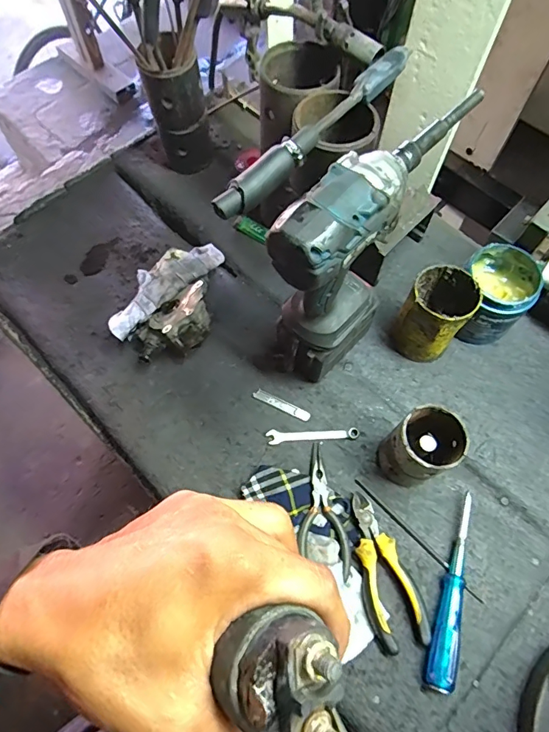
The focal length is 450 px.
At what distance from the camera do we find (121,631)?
17.4cm

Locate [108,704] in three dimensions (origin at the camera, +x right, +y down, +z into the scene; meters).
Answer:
(-0.062, 0.127, 0.169)

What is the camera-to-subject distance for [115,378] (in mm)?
602

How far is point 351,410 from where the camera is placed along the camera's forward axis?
57.6cm

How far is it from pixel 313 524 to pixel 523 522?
245 millimetres

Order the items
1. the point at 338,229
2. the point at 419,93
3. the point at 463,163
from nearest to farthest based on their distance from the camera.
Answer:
1. the point at 338,229
2. the point at 419,93
3. the point at 463,163

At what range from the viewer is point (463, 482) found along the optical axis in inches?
21.23

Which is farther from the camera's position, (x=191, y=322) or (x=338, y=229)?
(x=191, y=322)

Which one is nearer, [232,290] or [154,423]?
[154,423]

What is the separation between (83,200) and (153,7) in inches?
12.93

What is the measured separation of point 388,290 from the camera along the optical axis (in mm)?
650

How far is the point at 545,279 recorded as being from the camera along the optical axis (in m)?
0.549

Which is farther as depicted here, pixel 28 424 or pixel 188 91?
pixel 28 424

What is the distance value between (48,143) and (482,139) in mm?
2171

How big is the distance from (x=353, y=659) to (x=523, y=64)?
3.395 ft

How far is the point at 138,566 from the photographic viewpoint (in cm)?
18.6

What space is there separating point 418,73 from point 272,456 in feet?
2.074

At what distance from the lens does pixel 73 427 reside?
1441 mm

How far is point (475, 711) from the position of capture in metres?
0.438

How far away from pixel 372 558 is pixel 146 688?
0.358 meters

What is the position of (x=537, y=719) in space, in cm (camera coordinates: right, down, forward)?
(24.2, 32.6, 41.4)

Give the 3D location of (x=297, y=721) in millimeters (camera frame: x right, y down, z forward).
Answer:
(8, 128, 163)

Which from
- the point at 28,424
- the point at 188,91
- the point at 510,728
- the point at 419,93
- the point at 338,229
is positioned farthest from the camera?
the point at 28,424
